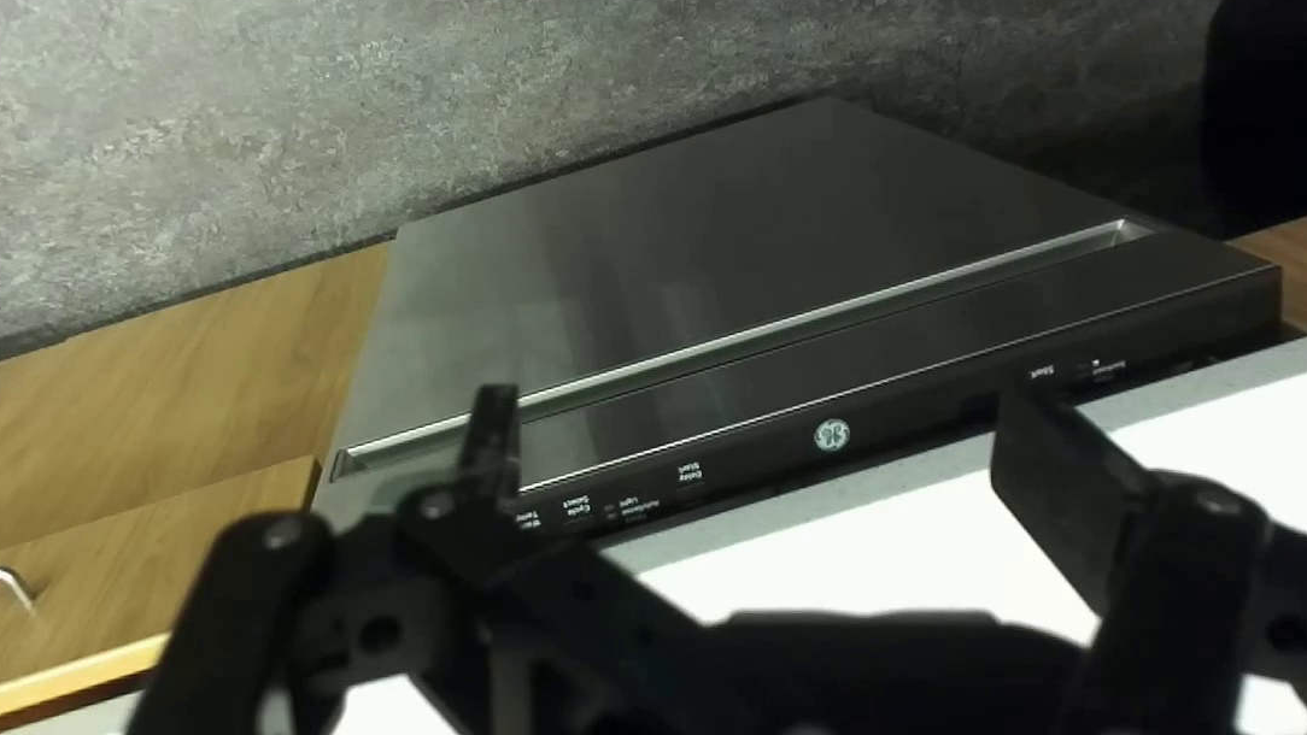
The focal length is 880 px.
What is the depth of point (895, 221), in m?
0.693
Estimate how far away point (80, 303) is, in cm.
125.9
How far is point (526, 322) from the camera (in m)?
0.719
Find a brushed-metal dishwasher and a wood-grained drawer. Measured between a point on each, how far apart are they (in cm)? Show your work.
Brushed-metal dishwasher: pixel (724, 240), depth ≈ 75.6 cm
Wood-grained drawer: pixel (98, 584), depth ≈ 54.4 cm
Gap in the image plane ≈ 47.6 cm
Depth gap = 75.6 − 54.4 = 21.2 cm
Total distance = √(gap in the image plane² + depth gap²) = √(47.6² + 21.2²) = 52.1 cm
